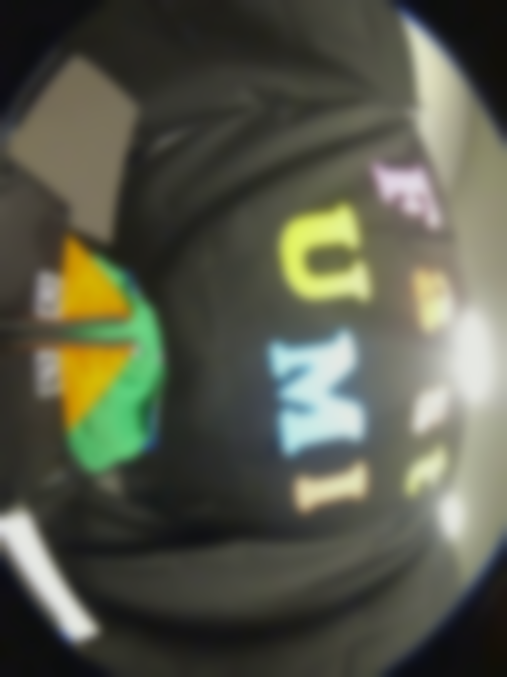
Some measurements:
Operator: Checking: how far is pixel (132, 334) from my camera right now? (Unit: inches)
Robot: 5.0 inches.
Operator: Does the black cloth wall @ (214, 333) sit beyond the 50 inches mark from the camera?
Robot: Nope.
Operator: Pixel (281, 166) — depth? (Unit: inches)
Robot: 30.2 inches.
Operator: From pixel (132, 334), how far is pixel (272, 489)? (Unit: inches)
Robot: 35.1 inches.
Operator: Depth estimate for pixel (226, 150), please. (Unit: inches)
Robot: 30.1 inches.
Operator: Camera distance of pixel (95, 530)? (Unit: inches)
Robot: 23.7 inches.
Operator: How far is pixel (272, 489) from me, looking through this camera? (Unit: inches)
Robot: 32.2 inches.
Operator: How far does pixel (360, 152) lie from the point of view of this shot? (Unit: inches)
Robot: 27.5 inches.
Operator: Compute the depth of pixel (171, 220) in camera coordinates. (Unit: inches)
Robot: 33.9 inches.
